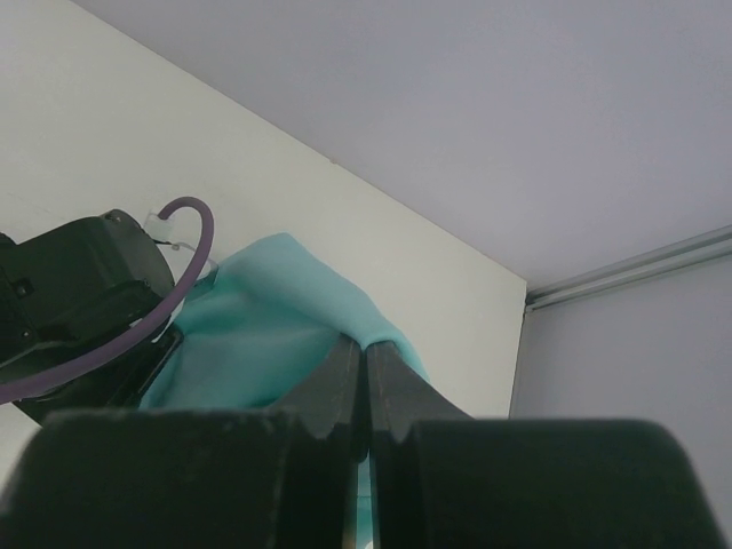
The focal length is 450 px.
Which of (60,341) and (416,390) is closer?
(416,390)

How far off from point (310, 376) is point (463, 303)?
2.032ft

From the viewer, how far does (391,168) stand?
63.3 cm

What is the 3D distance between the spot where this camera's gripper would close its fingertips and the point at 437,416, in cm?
7.6

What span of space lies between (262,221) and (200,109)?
0.167 m

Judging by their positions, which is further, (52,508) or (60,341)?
(60,341)

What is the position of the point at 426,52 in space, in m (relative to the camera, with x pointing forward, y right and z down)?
(0.469, 0.062, -0.242)

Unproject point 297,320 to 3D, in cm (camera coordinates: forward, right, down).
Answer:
(17.9, -2.8, 1.6)

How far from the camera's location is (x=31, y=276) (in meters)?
0.205

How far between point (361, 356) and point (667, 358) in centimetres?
59.9

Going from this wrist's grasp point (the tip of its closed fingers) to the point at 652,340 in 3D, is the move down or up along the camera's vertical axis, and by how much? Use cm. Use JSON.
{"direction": "down", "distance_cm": 6.2}

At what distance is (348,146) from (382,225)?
0.404 feet

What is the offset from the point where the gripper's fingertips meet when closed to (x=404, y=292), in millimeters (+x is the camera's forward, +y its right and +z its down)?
(497, 55, -1)

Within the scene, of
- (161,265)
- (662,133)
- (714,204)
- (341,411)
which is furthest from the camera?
(714,204)

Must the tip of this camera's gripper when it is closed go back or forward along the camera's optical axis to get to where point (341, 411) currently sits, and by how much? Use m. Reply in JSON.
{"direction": "back", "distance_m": 0.072}

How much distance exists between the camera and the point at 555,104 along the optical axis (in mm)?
479

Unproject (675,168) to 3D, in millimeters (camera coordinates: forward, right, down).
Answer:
(504, 352, -128)

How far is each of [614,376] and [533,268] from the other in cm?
21.0

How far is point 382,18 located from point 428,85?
87 mm

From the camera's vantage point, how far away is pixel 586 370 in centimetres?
65.7

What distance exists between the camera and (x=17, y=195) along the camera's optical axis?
45.3 cm

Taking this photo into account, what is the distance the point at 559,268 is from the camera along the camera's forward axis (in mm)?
720

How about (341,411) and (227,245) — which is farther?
(227,245)

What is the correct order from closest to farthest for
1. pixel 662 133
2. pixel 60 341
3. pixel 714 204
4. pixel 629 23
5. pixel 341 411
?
pixel 341 411 < pixel 60 341 < pixel 629 23 < pixel 662 133 < pixel 714 204

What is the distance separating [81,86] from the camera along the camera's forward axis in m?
0.512

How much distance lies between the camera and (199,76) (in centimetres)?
58.1

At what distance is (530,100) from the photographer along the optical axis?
48.3cm
